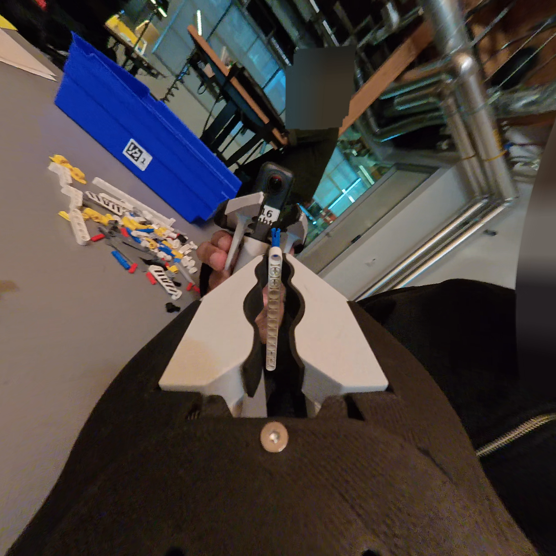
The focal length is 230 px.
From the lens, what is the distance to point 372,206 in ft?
12.07

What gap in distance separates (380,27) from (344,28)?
4.824 feet

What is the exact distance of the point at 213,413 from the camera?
0.06 metres

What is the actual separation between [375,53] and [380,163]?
153.8 cm

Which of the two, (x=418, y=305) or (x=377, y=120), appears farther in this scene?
(x=377, y=120)

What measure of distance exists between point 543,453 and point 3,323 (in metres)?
0.40

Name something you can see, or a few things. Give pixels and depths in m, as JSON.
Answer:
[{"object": "white beam", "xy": [273, 313], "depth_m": 0.141}, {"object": "blue bin", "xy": [144, 141], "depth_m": 0.381}, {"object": "grey table", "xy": [36, 301], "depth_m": 0.159}, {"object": "blue pin", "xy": [275, 235], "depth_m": 0.138}]

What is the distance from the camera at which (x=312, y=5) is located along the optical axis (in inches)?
127.28

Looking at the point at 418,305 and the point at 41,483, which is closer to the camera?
the point at 41,483

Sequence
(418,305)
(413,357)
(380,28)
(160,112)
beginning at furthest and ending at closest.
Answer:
(380,28) → (160,112) → (418,305) → (413,357)

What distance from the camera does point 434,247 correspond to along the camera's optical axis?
2910mm

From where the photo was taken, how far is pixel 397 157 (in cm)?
383.0

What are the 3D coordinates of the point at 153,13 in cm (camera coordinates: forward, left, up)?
(269.9, 143.6, 306.0)

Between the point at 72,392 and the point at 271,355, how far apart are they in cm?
12.1

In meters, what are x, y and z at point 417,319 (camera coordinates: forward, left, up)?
(0.322, -0.192, -0.057)

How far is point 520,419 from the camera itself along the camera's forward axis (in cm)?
21.0

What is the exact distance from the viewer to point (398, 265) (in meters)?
2.94

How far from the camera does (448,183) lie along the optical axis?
285.6 cm
